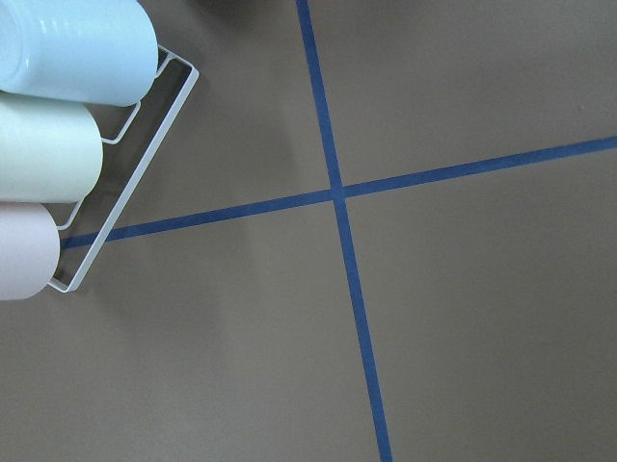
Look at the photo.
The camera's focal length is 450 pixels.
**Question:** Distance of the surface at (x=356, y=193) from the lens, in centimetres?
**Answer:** 37.8

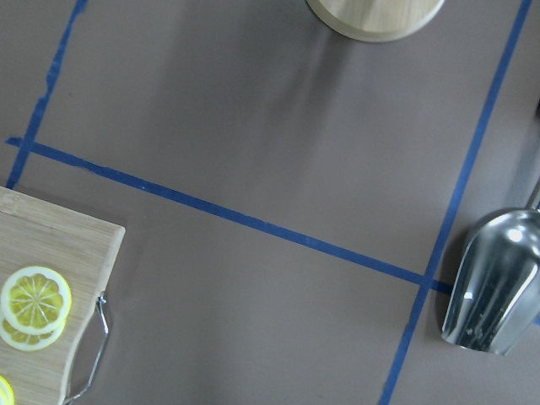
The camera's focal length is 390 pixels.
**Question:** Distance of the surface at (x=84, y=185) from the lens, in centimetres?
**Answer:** 35.9

